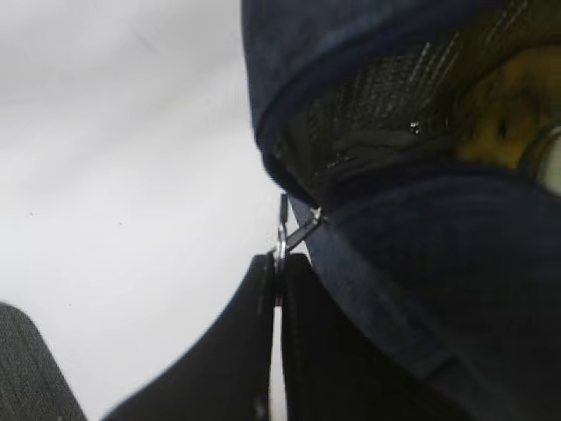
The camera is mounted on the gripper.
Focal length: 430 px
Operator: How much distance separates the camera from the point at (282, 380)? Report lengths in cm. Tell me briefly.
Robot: The camera sees the point at (282, 380) at a depth of 20.7 centimeters.
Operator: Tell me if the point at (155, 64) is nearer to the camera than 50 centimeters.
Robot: yes
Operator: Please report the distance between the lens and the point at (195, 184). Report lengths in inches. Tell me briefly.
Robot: The depth of the point at (195, 184) is 10.6 inches.
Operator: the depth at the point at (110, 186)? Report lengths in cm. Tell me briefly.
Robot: From where the picture was taken, the point at (110, 186) is about 27.8 centimeters away.
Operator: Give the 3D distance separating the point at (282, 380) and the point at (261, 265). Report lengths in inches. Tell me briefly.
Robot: The point at (261, 265) lies at a distance from the point at (282, 380) of about 4.8 inches.
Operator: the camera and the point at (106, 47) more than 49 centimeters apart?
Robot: no
